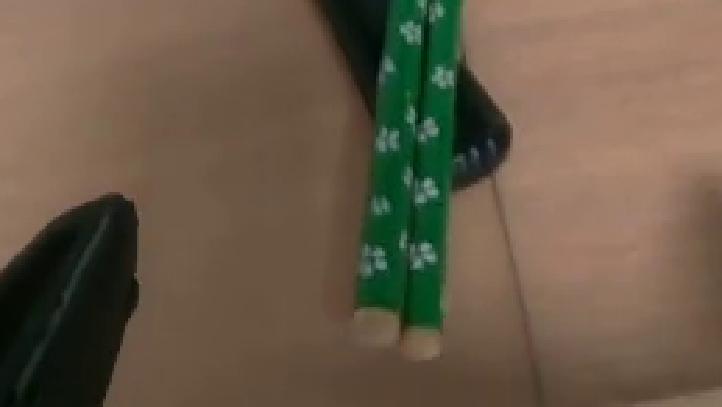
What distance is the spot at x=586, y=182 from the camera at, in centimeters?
17.1
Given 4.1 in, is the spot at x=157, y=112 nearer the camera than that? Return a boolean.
False
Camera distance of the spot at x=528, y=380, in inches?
6.1
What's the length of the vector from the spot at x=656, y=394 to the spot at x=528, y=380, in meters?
0.022
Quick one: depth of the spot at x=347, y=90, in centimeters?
18.9
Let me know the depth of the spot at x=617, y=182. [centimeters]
17.0
